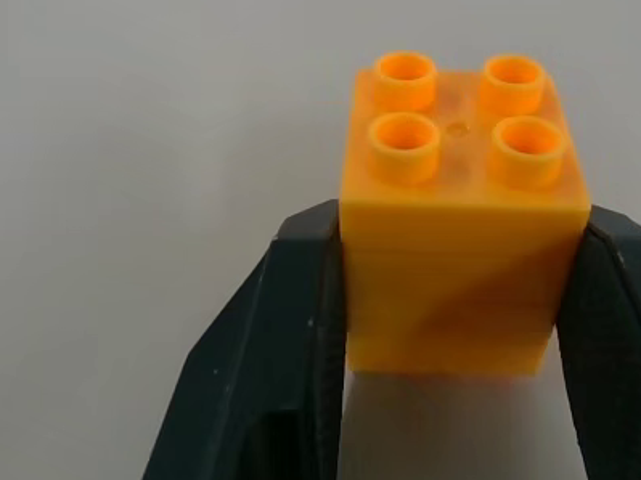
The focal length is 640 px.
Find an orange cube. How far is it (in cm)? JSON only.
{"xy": [465, 203], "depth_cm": 7.8}
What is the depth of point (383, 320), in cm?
9.4
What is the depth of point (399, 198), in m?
0.08
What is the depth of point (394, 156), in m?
0.08
